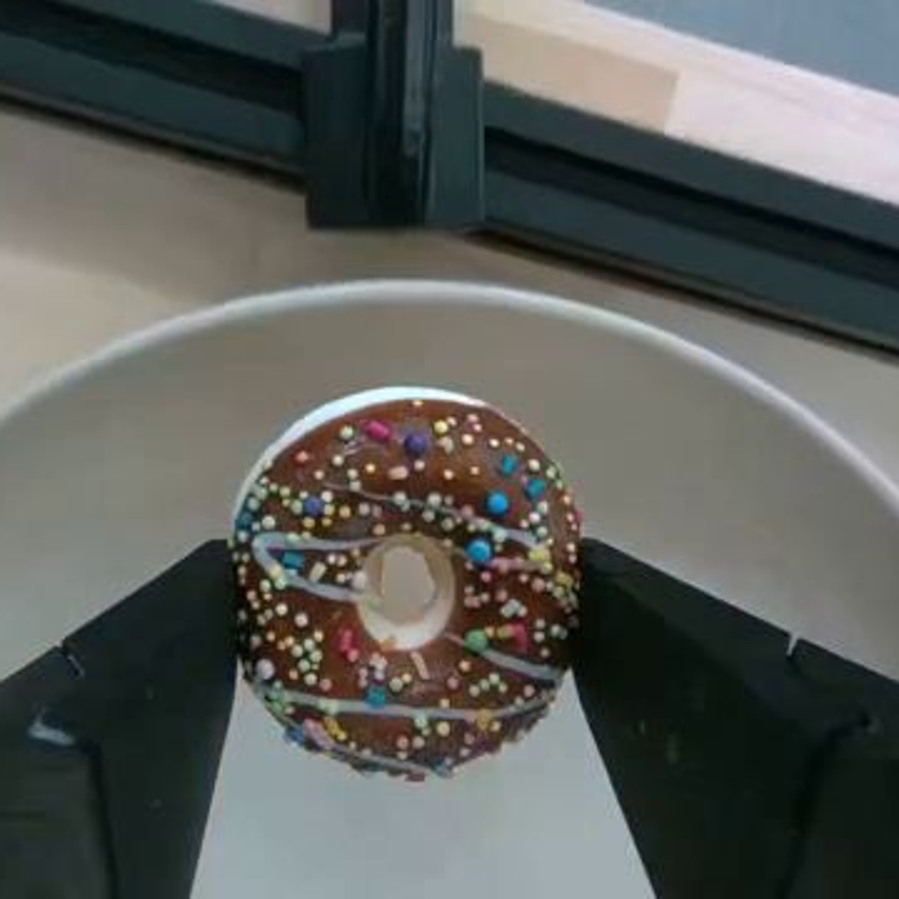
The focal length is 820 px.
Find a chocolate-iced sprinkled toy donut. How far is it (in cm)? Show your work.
Position in the image: (408, 525)
Opposite edges: (394, 772), (414, 390)
Size in pixels = sqrt((414 - 394)^2 + (772 - 390)^2) = 383 px
Physical size: about 4.7 cm
Depth = focal length * physical size / size in pixels = 820 * 4.7 / 383 = 10.1 cm
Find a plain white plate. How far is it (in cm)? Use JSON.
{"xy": [76, 495], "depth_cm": 12.5}
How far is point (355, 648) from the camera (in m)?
0.098
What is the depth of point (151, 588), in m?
0.089
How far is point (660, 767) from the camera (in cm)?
8.6
